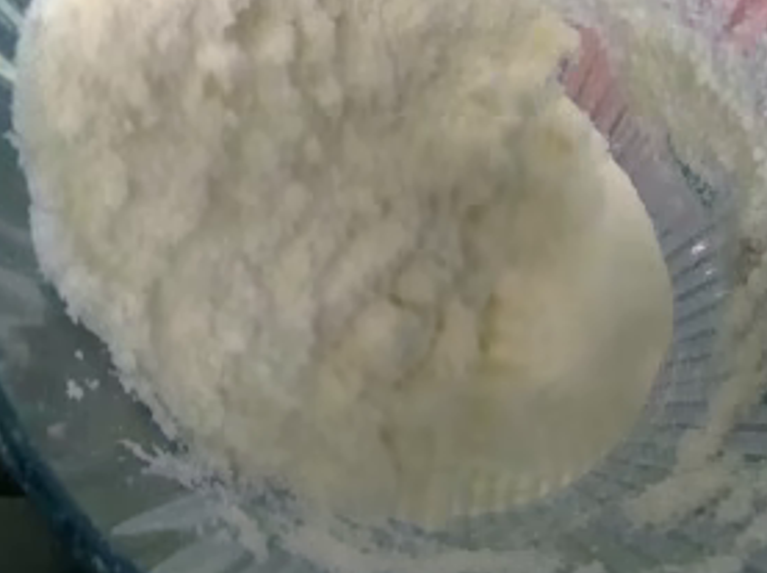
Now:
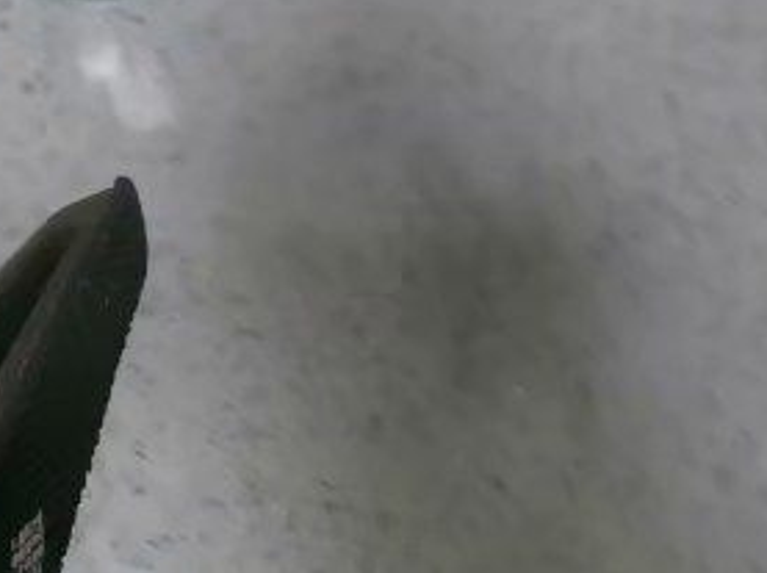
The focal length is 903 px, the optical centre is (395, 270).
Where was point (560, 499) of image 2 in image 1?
out of view
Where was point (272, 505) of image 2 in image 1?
out of view
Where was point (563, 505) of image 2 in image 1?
out of view
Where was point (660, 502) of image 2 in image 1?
out of view
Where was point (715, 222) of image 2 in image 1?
out of view
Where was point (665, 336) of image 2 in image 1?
out of view
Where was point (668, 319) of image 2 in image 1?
out of view
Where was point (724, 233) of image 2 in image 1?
out of view
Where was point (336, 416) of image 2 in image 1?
out of view
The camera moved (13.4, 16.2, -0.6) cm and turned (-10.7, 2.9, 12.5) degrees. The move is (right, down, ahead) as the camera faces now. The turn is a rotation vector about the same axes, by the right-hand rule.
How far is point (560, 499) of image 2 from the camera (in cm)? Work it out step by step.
Match in image 1: out of view, so can't triangulate
Estimated depth ≈ 27.6 cm
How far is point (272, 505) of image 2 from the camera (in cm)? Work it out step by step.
Match in image 1: out of view, so can't triangulate
Estimated depth ≈ 26.5 cm
